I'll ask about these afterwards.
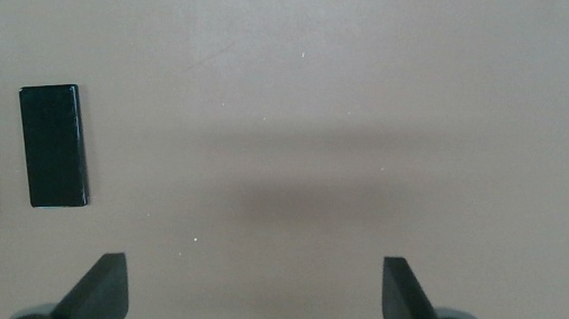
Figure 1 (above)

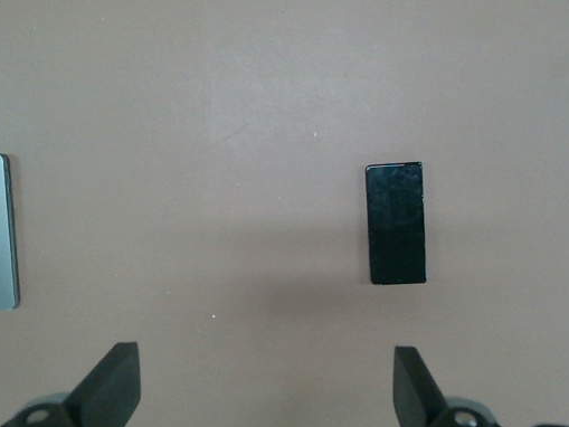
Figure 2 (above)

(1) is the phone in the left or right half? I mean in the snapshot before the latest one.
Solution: left
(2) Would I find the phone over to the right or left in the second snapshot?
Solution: right
